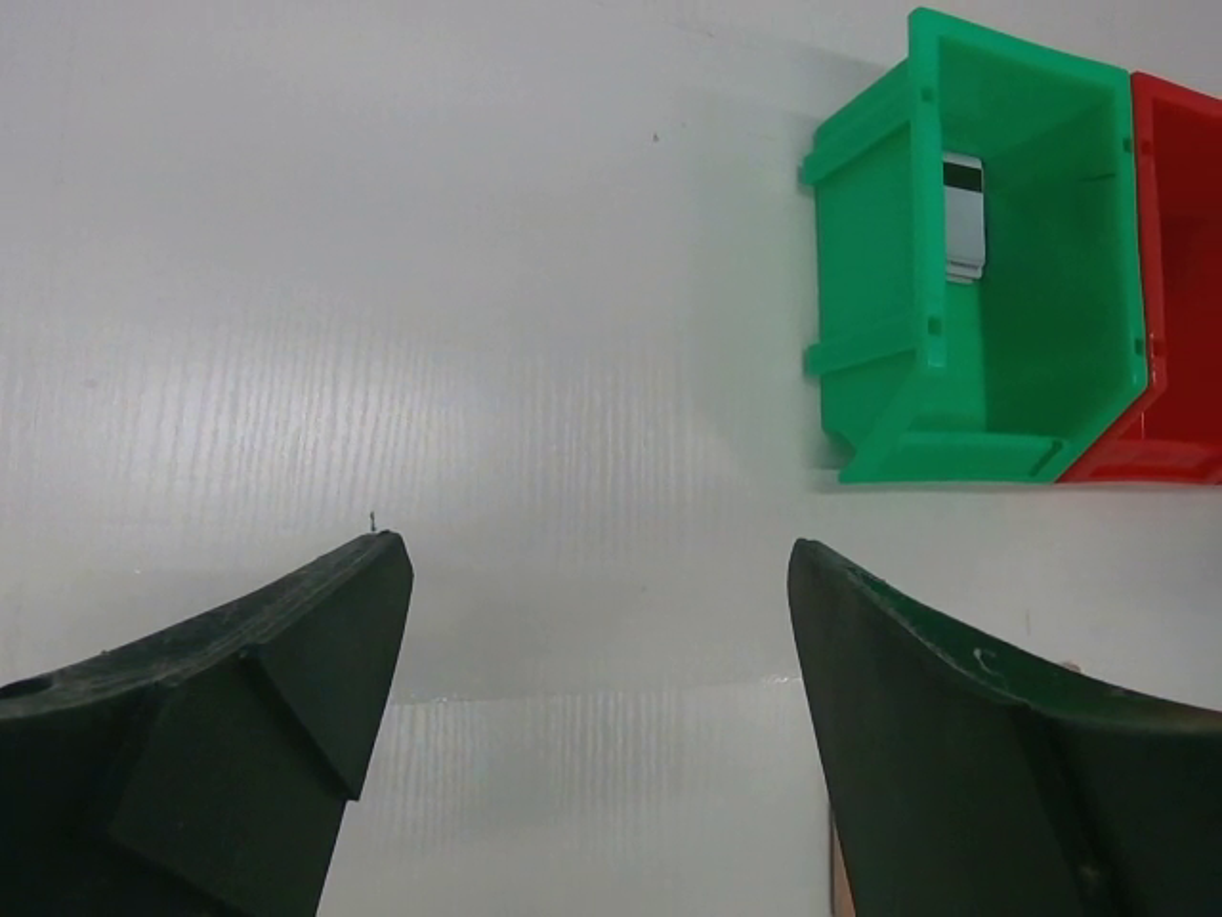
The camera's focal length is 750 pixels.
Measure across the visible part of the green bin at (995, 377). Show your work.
True size ≈ 13.2 cm
Opposite edges: (818, 248), (1137, 244)
Apparent size = √((1137 − 818)² + (248 − 244)²) = 319 px
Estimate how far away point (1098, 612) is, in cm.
40.0
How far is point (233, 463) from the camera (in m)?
0.26
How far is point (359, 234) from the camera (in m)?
0.28
